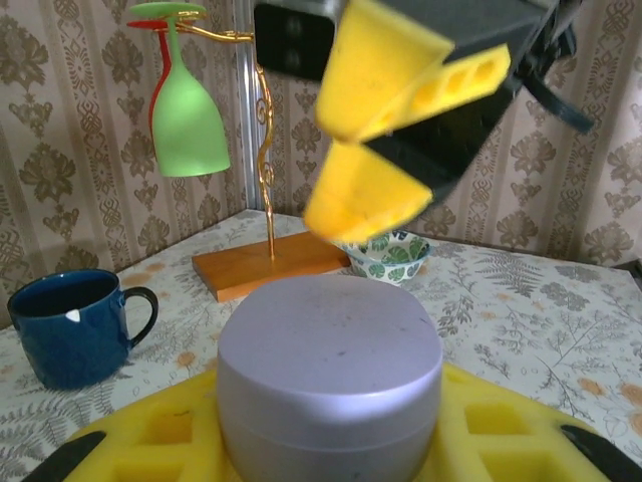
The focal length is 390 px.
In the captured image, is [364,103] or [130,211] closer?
[364,103]

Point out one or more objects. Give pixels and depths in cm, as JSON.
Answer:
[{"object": "charging case", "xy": [330, 378], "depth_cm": 5.5}]

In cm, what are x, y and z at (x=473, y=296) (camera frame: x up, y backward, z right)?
(-7.4, -52.4, 20.1)

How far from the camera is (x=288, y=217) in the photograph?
0.814 metres

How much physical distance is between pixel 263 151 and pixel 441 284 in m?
0.312

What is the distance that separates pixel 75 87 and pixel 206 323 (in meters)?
0.347

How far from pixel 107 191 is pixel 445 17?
57.2 cm

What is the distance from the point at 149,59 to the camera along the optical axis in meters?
0.591

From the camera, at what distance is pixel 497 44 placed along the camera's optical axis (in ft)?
0.369

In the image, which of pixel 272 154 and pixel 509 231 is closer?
pixel 509 231

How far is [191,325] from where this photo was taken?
0.458 m

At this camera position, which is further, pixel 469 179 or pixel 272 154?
pixel 272 154

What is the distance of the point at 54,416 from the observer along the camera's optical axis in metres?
0.334

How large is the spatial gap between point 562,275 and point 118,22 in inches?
28.91

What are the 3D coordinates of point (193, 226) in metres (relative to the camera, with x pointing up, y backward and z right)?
(0.029, -0.739, -0.249)

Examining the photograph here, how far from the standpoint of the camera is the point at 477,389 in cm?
7.2

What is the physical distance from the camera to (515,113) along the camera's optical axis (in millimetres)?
637

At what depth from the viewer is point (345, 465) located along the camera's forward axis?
0.053 metres
